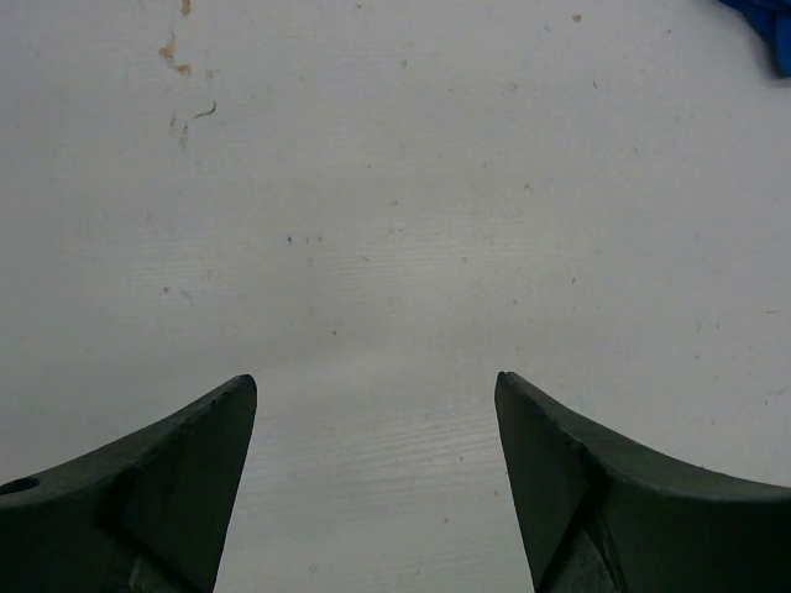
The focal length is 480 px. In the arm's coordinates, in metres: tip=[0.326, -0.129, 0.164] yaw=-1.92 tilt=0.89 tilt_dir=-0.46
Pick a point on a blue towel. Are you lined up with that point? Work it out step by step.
Blue towel: pixel (768, 25)
Where the gripper would land if lowered vertically: (352, 350)
Error right in the picture ≈ 0.294 m
Error up in the picture ≈ 0.231 m
Picture right, in the arm's axes = (cos(yaw), sin(yaw)) = (cos(-1.92), sin(-1.92)) = (-0.342, -0.940)
Picture up, in the arm's axes = (-sin(yaw), cos(yaw)) = (0.940, -0.342)
Move = error right × picture right + error up × picture up = 0.294 × (-0.342, -0.940) + 0.231 × (0.940, -0.342) = (0.117, -0.355) m
Target = tip + move = (0.326, -0.129) + (0.117, -0.355) = (0.443, -0.484) m
Length of the move = √(0.117² + (-0.355)²) = 0.374 m
Lined up (within 0.02 m)? 0.374 ≥ 0.02, so no
